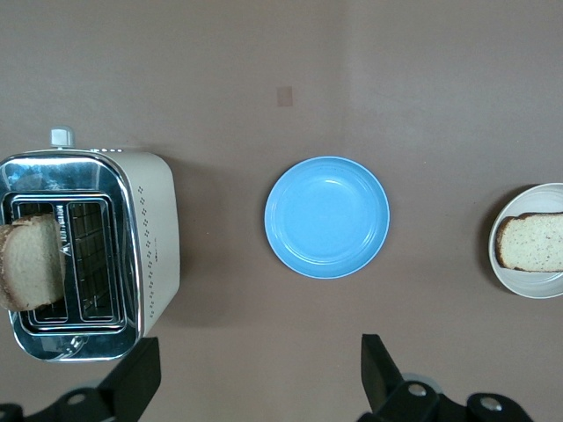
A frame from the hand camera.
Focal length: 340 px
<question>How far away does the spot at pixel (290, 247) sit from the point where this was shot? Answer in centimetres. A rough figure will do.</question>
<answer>I'd estimate 56 cm.</answer>
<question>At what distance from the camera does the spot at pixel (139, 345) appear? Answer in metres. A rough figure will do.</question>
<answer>It's roughly 0.14 m from the lens.</answer>
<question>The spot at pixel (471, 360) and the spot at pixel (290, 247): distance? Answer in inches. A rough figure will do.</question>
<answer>Around 16 in, point to point.</answer>
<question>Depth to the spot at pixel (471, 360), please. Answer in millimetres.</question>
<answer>It's about 617 mm away.</answer>
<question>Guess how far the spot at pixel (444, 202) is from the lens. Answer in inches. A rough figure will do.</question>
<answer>I'd estimate 22 in.</answer>
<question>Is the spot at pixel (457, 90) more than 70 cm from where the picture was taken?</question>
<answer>No.</answer>
